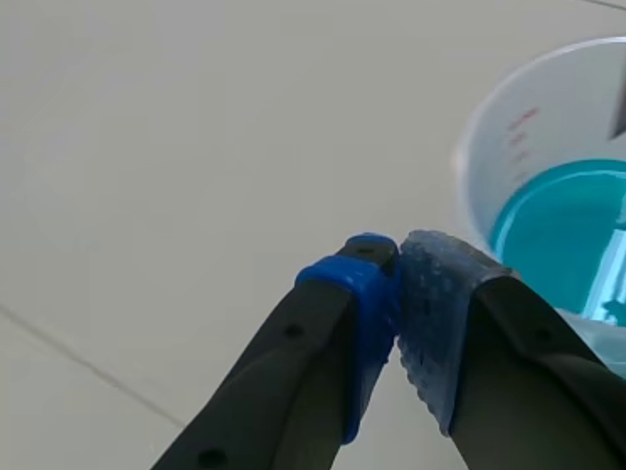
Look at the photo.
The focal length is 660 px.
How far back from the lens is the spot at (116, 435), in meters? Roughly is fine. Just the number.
0.28
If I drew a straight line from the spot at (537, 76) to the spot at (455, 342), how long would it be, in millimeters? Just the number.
135
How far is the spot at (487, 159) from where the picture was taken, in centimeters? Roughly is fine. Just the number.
21
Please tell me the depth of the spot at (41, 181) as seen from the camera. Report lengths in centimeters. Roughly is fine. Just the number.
35
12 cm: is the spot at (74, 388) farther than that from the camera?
yes
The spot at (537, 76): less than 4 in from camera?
no
